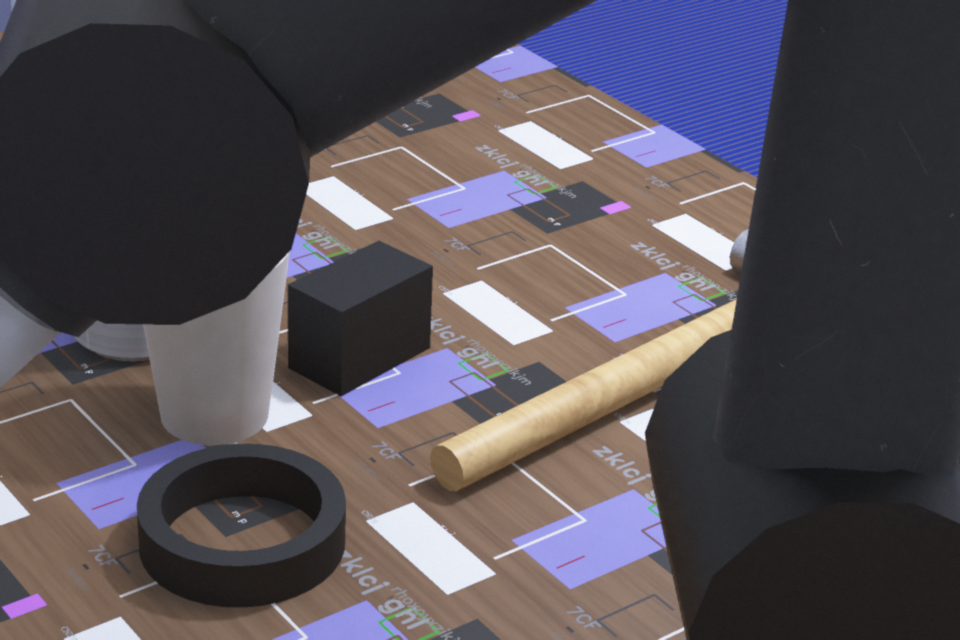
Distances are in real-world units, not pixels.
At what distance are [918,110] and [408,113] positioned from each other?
855 millimetres

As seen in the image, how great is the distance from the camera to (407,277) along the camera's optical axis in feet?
3.56

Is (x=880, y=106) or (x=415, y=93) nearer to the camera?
(x=880, y=106)

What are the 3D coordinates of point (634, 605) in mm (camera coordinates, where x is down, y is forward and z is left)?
(133, 935, -72)

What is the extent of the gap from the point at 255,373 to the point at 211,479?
63mm

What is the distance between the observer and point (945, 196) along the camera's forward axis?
571mm

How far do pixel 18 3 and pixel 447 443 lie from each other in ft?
1.32

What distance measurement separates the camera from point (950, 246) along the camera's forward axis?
0.58 meters

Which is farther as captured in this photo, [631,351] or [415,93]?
[631,351]

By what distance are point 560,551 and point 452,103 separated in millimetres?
517

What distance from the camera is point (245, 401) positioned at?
1.02 metres

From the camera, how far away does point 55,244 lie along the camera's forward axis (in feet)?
2.02

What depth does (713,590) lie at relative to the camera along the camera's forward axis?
2.031 ft

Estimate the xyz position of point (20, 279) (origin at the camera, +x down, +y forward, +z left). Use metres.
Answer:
(-0.013, 0.626, 0.143)

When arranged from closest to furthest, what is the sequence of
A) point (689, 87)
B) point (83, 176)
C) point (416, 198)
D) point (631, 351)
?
1. point (83, 176)
2. point (631, 351)
3. point (416, 198)
4. point (689, 87)

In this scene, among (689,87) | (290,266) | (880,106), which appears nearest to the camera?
(880,106)

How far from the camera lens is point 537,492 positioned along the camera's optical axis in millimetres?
1010

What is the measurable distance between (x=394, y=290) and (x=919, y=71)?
1.820ft

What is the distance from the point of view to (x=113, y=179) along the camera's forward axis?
0.61 meters

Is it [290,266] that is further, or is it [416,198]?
[416,198]

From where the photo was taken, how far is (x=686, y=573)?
0.64m

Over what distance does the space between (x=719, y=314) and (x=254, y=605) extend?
337 millimetres

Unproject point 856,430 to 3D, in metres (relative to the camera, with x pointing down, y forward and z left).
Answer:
(0.034, 0.613, -0.115)
